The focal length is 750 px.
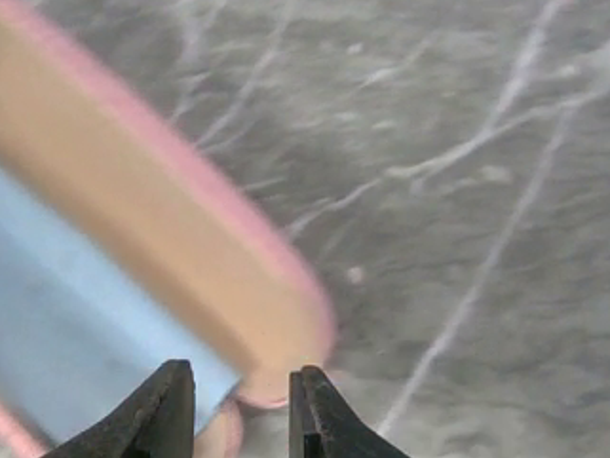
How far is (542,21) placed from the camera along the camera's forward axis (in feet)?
0.817

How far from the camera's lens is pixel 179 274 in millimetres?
245

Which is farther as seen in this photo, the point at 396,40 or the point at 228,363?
the point at 396,40

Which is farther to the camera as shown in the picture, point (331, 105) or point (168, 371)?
point (331, 105)

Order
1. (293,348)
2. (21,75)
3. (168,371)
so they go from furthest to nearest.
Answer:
(21,75), (293,348), (168,371)

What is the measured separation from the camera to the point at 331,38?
0.840ft

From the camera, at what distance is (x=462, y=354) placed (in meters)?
0.232

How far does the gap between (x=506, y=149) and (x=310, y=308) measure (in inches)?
3.64

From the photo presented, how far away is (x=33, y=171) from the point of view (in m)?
0.260

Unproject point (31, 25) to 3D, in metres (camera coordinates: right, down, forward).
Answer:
(-0.078, -0.057, 0.213)

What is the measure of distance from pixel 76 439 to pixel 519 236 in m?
0.173

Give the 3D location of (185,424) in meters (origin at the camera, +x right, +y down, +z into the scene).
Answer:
(-0.022, 0.036, 0.135)

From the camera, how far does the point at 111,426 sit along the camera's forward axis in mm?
102

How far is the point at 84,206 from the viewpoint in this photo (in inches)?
10.03

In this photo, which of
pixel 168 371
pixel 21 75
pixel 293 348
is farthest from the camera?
pixel 21 75

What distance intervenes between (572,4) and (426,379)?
0.422ft

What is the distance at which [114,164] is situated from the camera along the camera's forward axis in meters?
0.247

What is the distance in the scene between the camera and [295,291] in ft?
0.631

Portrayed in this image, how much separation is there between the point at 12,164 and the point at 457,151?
0.500 feet

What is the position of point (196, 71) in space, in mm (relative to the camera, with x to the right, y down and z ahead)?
(-37, -54, 259)

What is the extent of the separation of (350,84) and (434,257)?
0.209ft

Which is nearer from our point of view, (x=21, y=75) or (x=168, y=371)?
(x=168, y=371)

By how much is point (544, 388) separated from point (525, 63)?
0.103 metres
